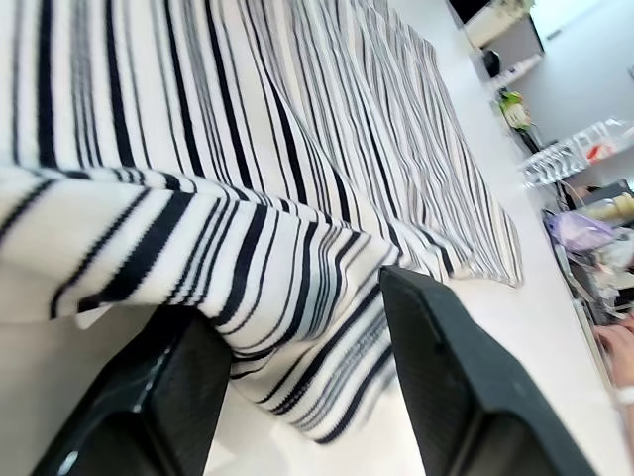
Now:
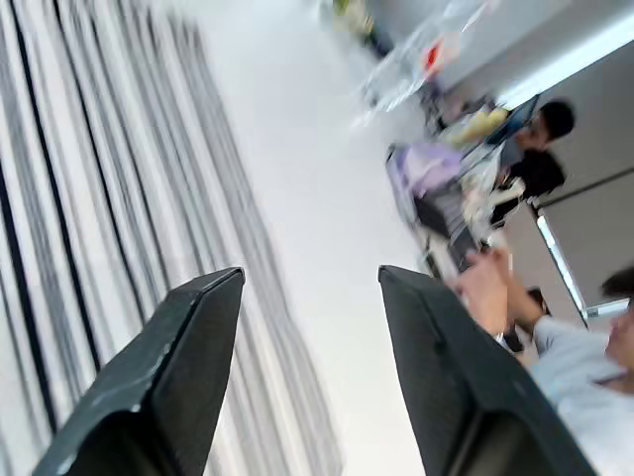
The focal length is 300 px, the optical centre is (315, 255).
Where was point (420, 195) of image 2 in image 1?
[570, 253]
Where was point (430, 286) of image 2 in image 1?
on the gripper
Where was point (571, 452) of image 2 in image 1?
on the gripper
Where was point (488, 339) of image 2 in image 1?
on the gripper
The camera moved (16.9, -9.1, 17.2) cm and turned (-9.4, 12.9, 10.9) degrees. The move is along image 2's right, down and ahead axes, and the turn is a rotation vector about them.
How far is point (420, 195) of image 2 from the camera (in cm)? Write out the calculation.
In image 1: (570, 253)
Lens distortion: small
Without the rotation = (570, 253) rotated by (9.4, -12.9, -10.9) degrees = (467, 170)
Disparity in x = 467 - 420 = 47 px
Pixels from centre = 467 - 315 = 152 px
Depth = (focal length × move right - pixels from centre × move ahead) / disparity = (300 × 16.9 - 152 × 17.2) / 47 = (5070 - 2614.4) / 47 = 2455.6 / 47 = 52.2 cm
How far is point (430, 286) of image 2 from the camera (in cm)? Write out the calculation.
In image 1: it moves with the camera, so can't triangulate
Depth by eye ≈ 7.4 cm
